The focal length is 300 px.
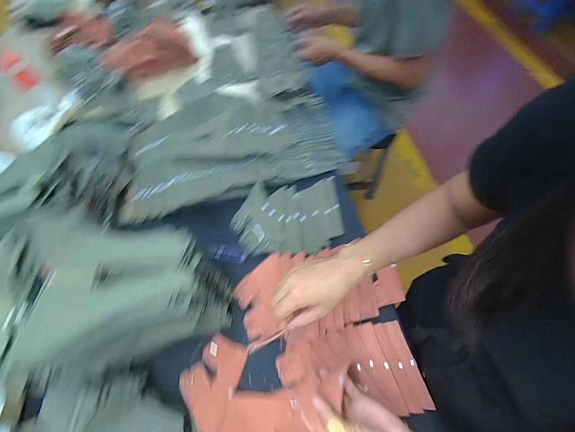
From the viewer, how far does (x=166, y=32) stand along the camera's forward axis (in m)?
1.103

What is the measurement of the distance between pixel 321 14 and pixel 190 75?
1.649 ft

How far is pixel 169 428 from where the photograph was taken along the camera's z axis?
46.5 cm

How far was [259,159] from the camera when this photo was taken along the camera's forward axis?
0.744m

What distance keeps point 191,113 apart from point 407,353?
2.800 feet

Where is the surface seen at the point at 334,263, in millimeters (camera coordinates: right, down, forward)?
(64, 64, 406)

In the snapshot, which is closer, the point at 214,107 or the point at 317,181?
the point at 317,181

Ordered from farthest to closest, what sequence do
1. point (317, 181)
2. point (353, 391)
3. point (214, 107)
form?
point (214, 107), point (317, 181), point (353, 391)

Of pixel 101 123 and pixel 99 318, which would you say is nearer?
pixel 99 318

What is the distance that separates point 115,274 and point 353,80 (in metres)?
0.992

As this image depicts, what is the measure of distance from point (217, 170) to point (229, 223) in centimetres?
13.3

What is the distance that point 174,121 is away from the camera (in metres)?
0.906

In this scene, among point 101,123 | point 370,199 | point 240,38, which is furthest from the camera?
point 370,199

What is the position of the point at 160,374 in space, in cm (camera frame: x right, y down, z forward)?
(-23.2, 28.9, 55.2)

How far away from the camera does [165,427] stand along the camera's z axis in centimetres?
46.4

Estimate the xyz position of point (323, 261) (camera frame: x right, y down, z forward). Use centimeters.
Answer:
(5.0, 6.2, 41.8)

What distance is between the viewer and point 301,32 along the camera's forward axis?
1.077 metres

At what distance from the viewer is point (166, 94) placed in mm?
969

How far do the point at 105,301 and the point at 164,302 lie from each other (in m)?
0.070

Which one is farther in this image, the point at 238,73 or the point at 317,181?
the point at 238,73

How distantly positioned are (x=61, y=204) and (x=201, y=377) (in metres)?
0.385

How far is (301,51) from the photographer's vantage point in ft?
3.353

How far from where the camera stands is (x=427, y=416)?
50.4cm
